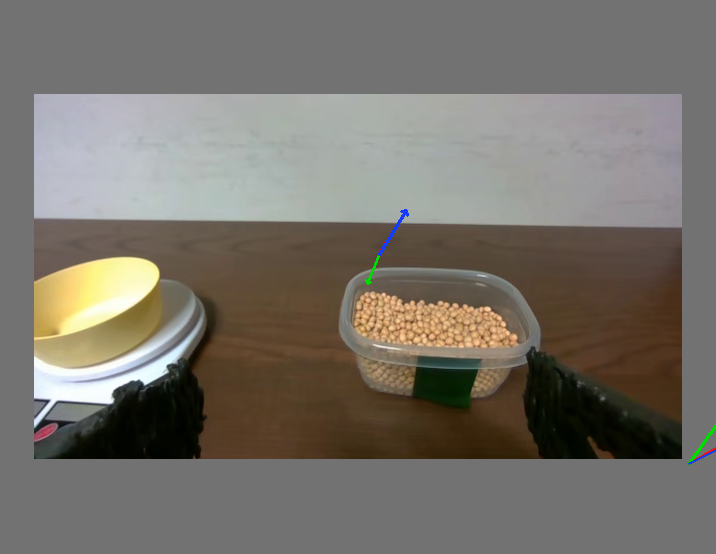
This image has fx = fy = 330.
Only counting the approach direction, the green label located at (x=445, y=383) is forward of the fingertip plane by 5.2 in.
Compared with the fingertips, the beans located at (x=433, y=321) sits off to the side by 2.7 in right.
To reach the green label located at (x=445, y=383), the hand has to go right.
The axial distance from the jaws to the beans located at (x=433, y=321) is 7.1 in.
